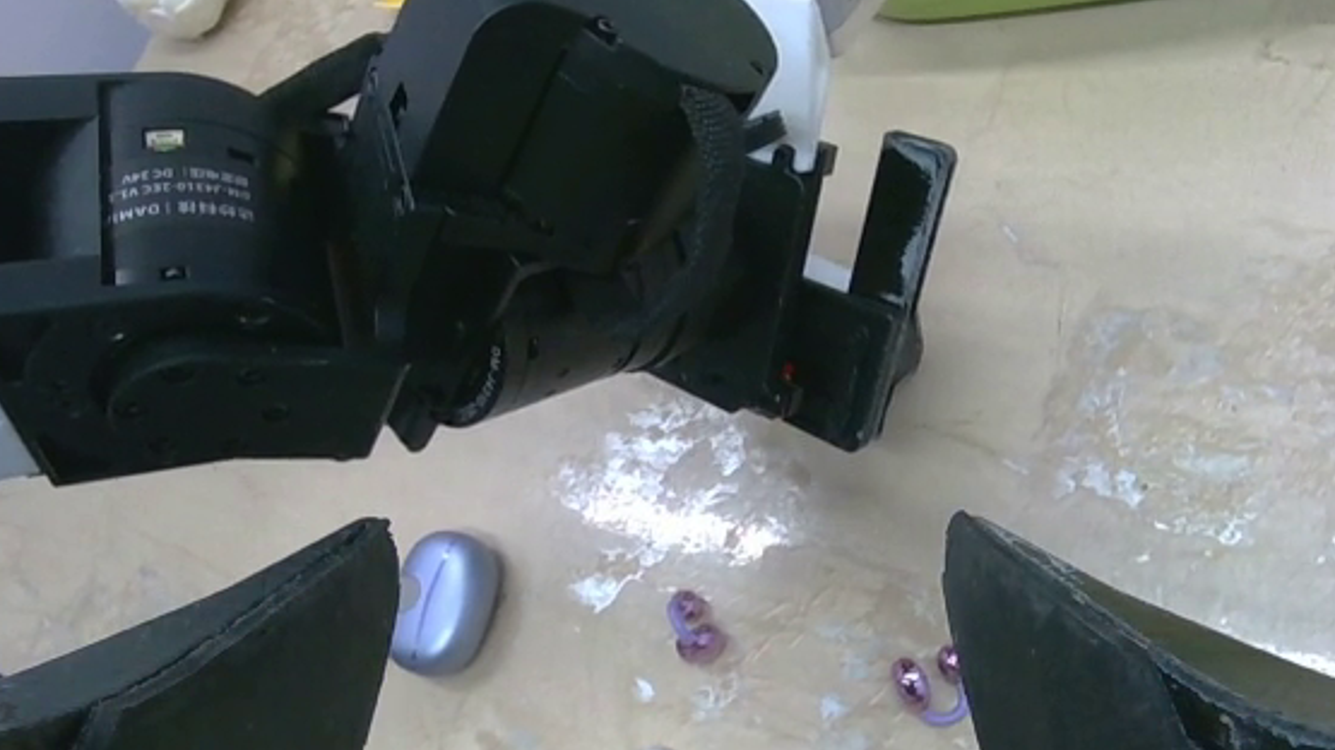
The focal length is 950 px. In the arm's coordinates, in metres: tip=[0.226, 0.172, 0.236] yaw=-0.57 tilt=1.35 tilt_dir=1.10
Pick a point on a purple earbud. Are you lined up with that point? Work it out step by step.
Purple earbud: pixel (910, 679)
Spot straight below the gripper: (936, 721)
Offset right in the picture ~ -0.005 m
Offset up in the picture ~ 0.013 m
Picture right, in the arm's axes = (cos(yaw), sin(yaw)) = (cos(-0.57), sin(-0.57)) = (0.842, -0.540)
Picture up, in the arm's axes = (-sin(yaw), cos(yaw)) = (0.540, 0.842)
Move = offset right * picture right + offset up * picture up = -0.005 * (0.842, -0.540) + 0.013 * (0.540, 0.842) = (0.003, 0.014) m
Goal = tip + move = (0.226, 0.172) + (0.003, 0.014) = (0.229, 0.186) m
Length of the move = sqrt(0.003**2 + 0.014**2) = 0.014 m
Lined up (within 0.02 m)? 0.014 < 0.02, so yes
